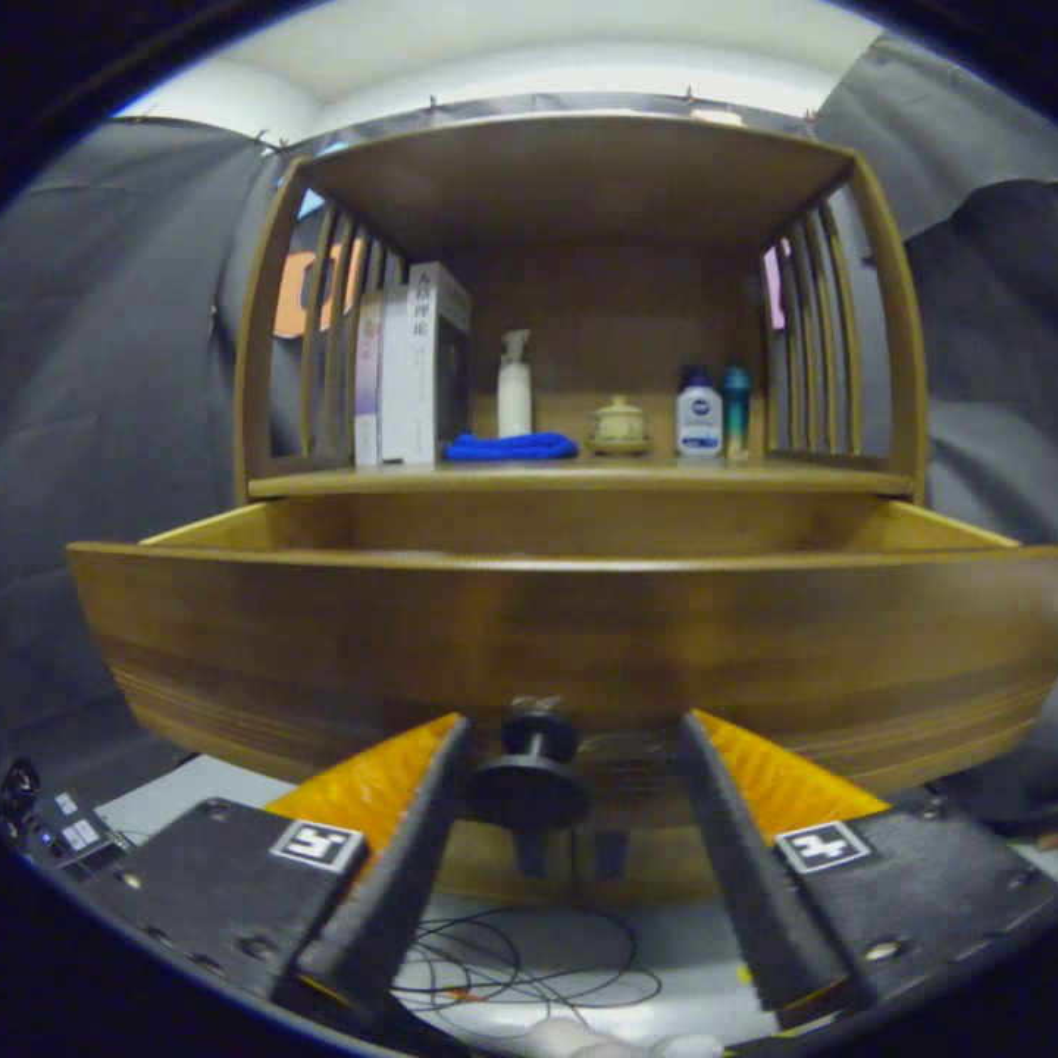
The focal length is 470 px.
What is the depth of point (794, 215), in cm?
40.6
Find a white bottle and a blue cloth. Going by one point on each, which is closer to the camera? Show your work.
White bottle: at (516, 376), depth ≈ 59.6 cm
Blue cloth: at (535, 445), depth ≈ 51.6 cm
Comparison: 51.6 < 59.6
Closer to the camera: blue cloth
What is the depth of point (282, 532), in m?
0.333
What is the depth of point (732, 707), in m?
0.150
